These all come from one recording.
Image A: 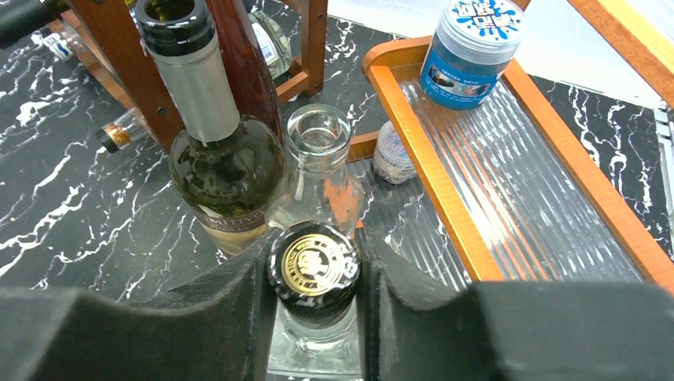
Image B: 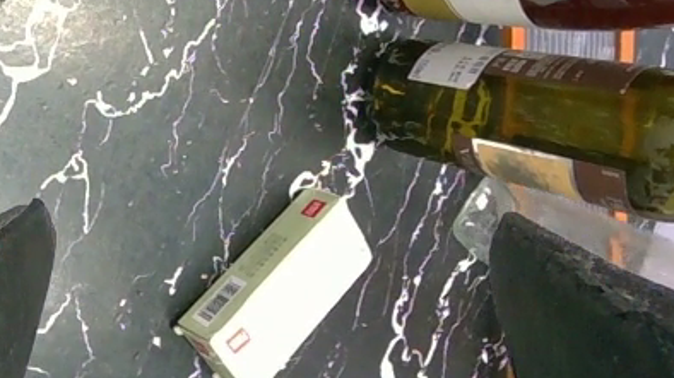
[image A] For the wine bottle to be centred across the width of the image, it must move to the right.
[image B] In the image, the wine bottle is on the right.
